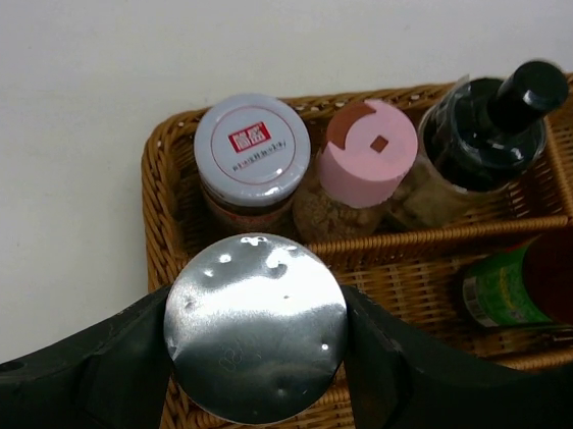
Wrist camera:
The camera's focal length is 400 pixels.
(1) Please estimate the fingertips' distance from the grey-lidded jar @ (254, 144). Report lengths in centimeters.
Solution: 9.3 cm
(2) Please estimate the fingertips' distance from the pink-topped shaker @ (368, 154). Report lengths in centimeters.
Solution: 9.6 cm
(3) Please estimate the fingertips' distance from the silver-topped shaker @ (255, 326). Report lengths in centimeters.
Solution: 3.5 cm
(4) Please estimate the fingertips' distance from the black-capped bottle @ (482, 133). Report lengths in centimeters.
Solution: 14.2 cm
